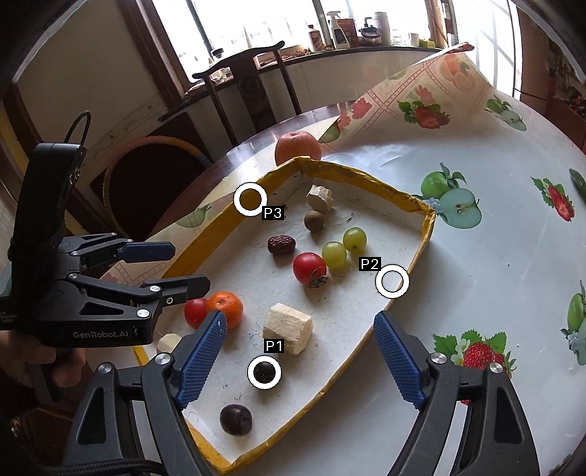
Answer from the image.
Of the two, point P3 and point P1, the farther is point P3.
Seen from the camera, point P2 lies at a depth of 20 cm.
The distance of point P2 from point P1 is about 14 cm.
